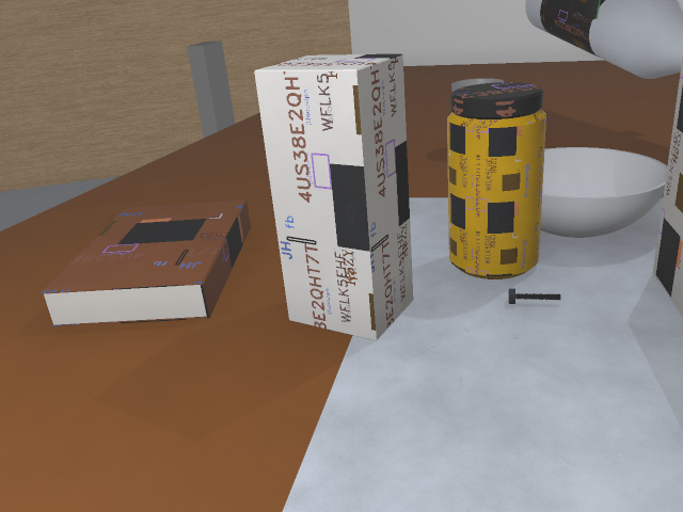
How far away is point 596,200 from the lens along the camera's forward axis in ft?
1.668

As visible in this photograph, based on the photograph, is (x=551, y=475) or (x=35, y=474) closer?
(x=551, y=475)

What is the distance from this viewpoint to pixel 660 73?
2.333 ft

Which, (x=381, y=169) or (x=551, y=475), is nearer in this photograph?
(x=551, y=475)

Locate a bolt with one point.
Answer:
(530, 296)

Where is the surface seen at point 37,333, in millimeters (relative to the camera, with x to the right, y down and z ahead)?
(-243, 62, 496)

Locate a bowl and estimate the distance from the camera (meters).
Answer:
(598, 181), 0.631 meters

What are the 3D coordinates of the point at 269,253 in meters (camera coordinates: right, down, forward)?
(-0.070, -0.003, 0.600)

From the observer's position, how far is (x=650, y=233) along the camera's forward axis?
0.565m

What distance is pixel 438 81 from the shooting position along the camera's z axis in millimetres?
1379

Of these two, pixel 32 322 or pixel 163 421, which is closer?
pixel 163 421

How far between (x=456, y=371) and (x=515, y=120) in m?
0.190

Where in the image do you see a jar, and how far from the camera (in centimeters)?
(495,178), 46.8 centimeters

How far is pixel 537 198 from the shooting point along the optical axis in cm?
48.6

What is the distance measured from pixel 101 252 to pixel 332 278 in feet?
0.790

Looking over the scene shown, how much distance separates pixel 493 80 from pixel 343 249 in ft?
1.637

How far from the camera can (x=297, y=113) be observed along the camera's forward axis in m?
0.396

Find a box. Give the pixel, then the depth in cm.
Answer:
(339, 188), 40.2 cm

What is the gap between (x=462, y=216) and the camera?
49.6 cm

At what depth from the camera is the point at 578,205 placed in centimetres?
51.5

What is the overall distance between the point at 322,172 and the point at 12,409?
256mm
